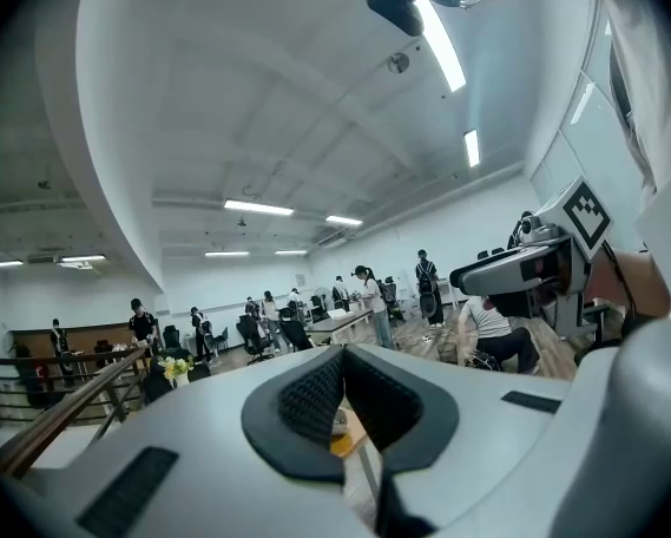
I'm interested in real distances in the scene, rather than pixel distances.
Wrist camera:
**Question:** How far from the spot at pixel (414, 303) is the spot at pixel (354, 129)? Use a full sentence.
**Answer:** Going straight from the spot at pixel (354, 129) to the spot at pixel (414, 303) covers 15.6 feet.

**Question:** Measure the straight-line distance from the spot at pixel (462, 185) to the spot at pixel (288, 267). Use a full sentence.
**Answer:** Taking depth into account, the spot at pixel (462, 185) and the spot at pixel (288, 267) are 21.5 feet apart.

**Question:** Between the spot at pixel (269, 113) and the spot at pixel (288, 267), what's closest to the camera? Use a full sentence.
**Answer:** Between the spot at pixel (269, 113) and the spot at pixel (288, 267), the one that comes first in depth is the spot at pixel (269, 113).

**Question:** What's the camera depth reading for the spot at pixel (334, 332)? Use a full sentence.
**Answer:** Along the camera's viewing axis, the spot at pixel (334, 332) is 7.8 feet out.

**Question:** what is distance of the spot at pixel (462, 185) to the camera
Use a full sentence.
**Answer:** The picture puts the spot at pixel (462, 185) at a depth of 12.7 feet.

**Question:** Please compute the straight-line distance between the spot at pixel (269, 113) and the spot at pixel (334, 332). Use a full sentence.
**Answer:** Going straight from the spot at pixel (269, 113) to the spot at pixel (334, 332) covers 10.6 feet.

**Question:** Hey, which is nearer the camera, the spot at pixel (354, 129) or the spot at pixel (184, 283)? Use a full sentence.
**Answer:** From the camera's viewpoint, the closer of the spot at pixel (354, 129) and the spot at pixel (184, 283) is the spot at pixel (354, 129).

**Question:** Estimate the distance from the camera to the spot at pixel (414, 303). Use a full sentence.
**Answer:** The spot at pixel (414, 303) sits 16.6 feet from the camera.

